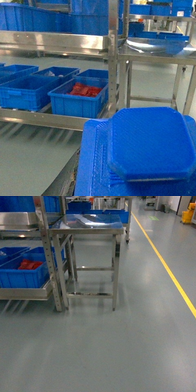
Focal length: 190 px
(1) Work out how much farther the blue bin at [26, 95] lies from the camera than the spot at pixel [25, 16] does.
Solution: I'd say 0.7 feet.
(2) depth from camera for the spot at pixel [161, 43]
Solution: 5.1 feet, roughly.
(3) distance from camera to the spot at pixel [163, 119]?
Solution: Roughly 0.2 feet.
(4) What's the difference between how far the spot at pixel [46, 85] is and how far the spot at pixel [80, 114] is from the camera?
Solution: 0.7 feet.
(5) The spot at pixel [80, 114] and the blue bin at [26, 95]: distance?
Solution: approx 1.4 feet
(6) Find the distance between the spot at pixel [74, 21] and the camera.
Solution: The depth is 5.1 feet.
